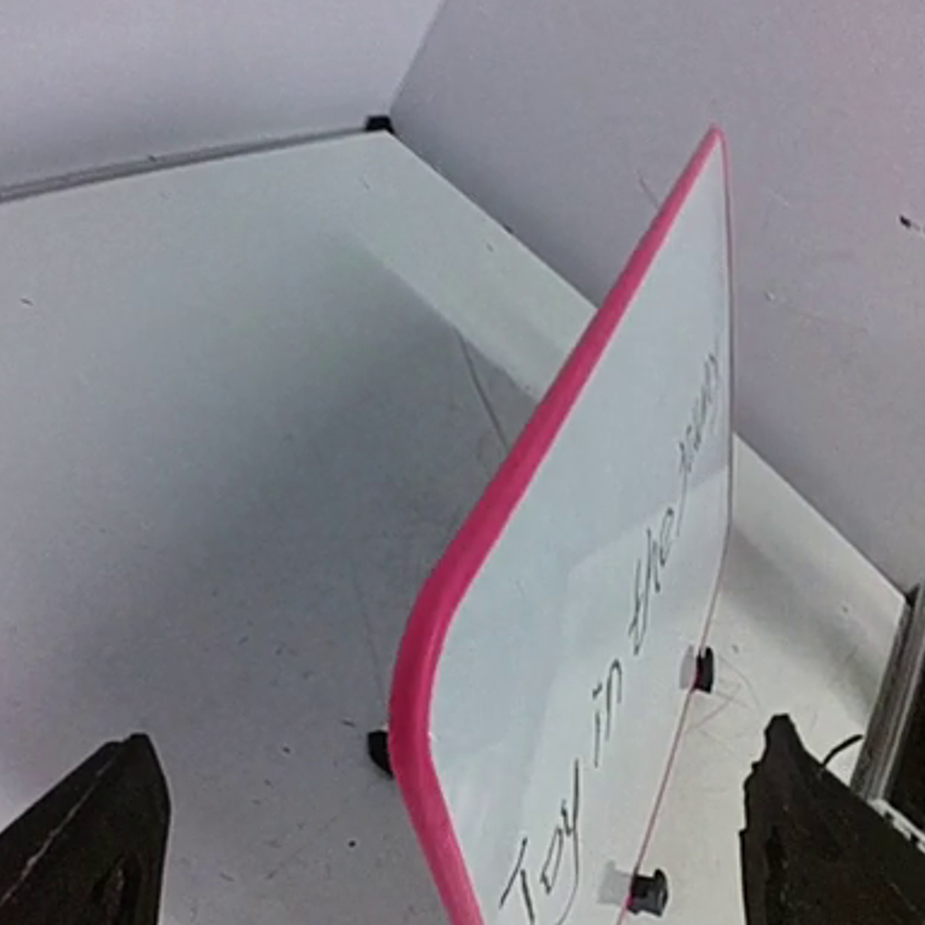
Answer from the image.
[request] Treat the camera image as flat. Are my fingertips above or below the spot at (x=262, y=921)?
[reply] above
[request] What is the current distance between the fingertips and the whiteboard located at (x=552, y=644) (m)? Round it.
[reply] approx. 0.09 m
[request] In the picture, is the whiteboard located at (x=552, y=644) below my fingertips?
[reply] no
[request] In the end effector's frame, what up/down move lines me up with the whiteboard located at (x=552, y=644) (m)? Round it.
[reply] down by 0.05 m
